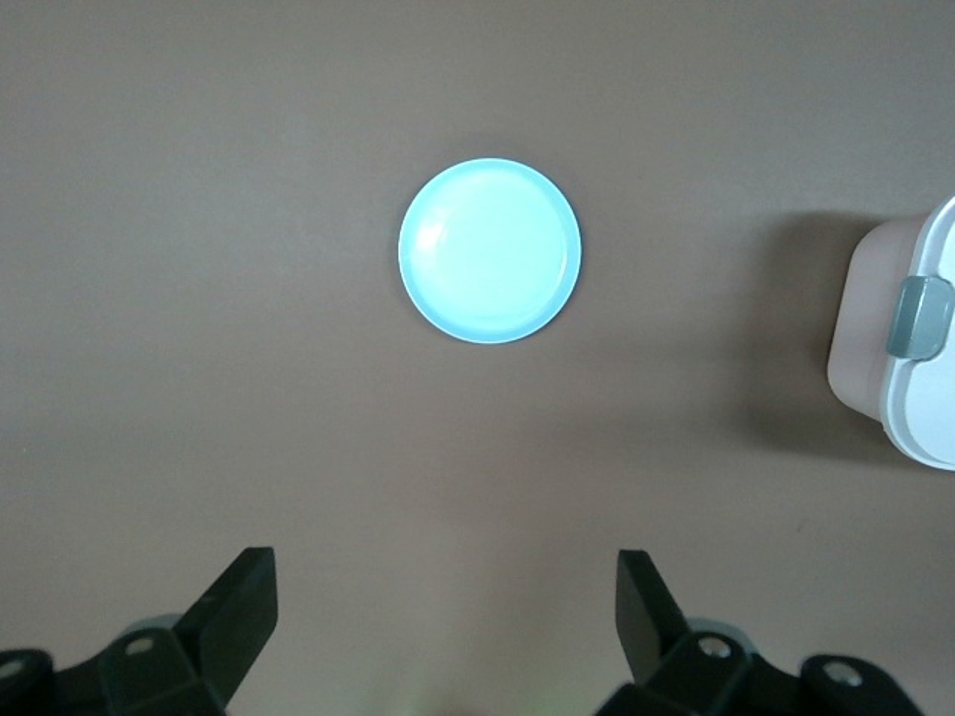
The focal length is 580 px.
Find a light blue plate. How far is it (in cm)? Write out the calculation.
Position in the image: (488, 245)
Endpoints: (489, 158), (489, 342)
Span in pixels = 342 - 158 = 184 px
Physical span ~ 18.5 cm
Depth = focal length * physical span / span in pixels = 580 * 18.5 / 184 = 58.3 cm
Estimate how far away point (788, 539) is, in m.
0.65
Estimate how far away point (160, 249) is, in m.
0.61
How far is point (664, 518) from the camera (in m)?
0.65
